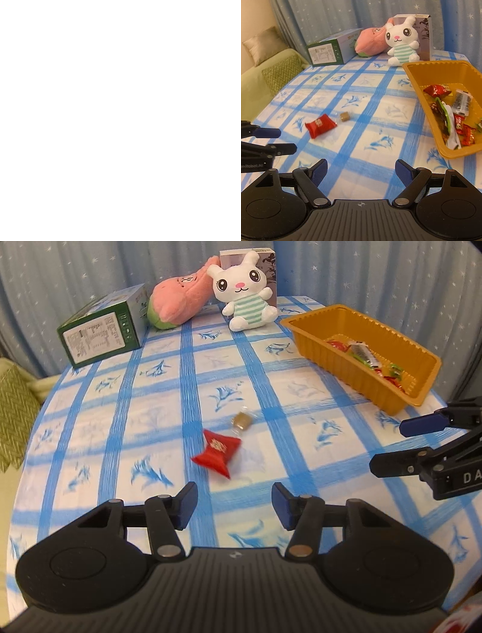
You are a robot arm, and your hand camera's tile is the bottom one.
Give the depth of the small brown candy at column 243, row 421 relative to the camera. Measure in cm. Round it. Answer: about 30 cm
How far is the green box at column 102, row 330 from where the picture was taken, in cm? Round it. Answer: about 42 cm
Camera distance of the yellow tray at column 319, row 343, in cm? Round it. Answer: about 31 cm
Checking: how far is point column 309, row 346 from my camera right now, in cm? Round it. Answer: about 36 cm
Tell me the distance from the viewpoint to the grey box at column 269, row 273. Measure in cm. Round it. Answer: about 46 cm
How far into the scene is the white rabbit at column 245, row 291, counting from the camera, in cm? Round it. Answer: about 42 cm
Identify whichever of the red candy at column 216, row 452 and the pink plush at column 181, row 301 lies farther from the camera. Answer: the pink plush
